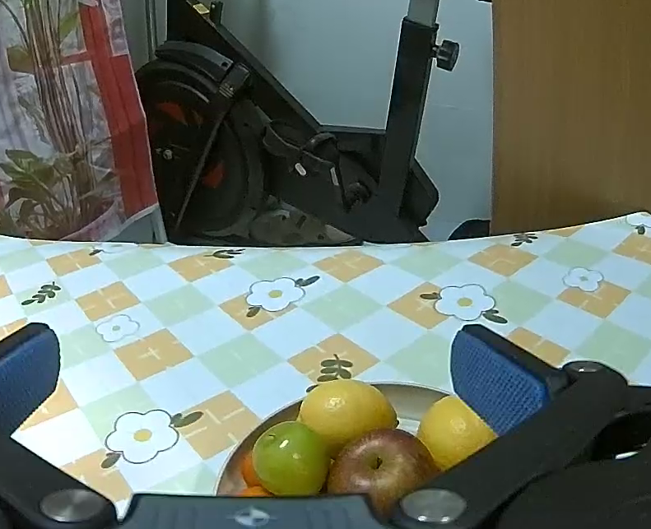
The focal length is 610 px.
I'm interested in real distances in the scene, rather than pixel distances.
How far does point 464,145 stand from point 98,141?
831mm

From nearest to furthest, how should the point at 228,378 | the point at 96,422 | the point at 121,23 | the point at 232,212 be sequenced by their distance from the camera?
the point at 96,422
the point at 228,378
the point at 121,23
the point at 232,212

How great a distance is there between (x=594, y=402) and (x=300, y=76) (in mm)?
1537

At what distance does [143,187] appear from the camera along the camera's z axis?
1.397 meters

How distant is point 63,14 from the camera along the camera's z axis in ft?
3.592

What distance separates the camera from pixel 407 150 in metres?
1.163

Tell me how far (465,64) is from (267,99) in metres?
0.447

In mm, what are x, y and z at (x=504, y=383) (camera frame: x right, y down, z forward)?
(33, 22, 109)

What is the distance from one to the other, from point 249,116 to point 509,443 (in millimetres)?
1314

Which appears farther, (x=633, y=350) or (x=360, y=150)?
(x=360, y=150)

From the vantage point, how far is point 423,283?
595 mm

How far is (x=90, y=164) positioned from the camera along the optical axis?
1253 mm

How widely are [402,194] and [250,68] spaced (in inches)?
16.74

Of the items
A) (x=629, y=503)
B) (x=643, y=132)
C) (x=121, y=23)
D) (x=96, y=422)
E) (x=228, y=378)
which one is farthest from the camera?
(x=121, y=23)

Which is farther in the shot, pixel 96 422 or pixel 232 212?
pixel 232 212

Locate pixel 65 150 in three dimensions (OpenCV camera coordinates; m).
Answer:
(-0.542, -0.232, 1.189)

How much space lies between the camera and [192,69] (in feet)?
4.280

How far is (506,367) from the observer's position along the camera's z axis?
0.353 feet

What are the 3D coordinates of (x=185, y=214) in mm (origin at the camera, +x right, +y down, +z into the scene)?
(-361, -128, 1560)

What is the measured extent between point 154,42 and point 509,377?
1.639 metres

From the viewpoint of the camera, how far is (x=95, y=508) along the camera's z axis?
5.8 cm

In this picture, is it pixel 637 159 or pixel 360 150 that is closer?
pixel 637 159

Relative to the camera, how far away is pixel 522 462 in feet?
0.232
